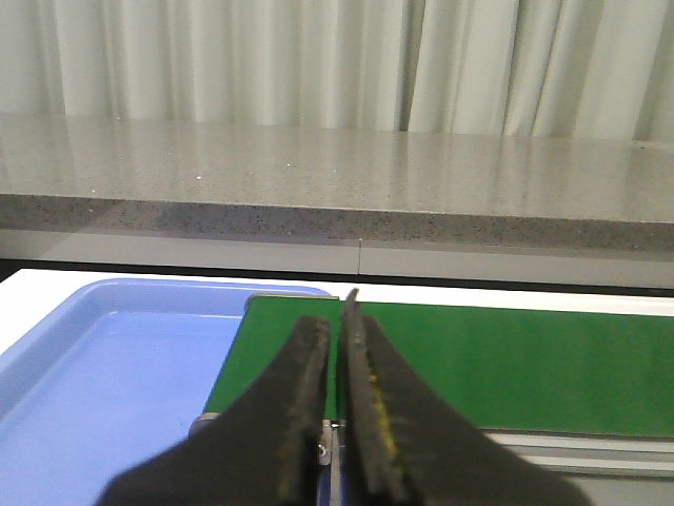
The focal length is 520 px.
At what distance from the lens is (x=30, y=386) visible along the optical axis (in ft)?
1.363

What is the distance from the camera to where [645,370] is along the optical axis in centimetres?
36.3

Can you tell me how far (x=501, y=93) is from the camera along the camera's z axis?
45.42 inches

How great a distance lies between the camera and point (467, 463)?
0.064m

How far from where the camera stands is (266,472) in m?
0.060

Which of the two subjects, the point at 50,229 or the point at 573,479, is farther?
the point at 50,229

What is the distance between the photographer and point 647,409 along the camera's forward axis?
0.323m

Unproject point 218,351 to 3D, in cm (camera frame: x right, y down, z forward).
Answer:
(-11.1, 11.3, 48.0)

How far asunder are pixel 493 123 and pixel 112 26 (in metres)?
0.873

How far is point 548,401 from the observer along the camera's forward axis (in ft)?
1.072

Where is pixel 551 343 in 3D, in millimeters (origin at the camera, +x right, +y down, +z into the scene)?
(161, 85, 391)

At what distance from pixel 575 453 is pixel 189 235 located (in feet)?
1.530

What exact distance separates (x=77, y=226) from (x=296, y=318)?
1.162ft

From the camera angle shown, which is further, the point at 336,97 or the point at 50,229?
the point at 336,97

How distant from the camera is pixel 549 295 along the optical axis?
23.85 inches

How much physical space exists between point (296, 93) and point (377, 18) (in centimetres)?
24.3

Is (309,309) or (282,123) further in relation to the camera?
(282,123)

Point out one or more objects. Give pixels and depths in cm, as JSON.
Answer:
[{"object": "belt", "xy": [507, 364], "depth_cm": 36.4}, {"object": "blue tray", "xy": [105, 390], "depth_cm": 42.2}]
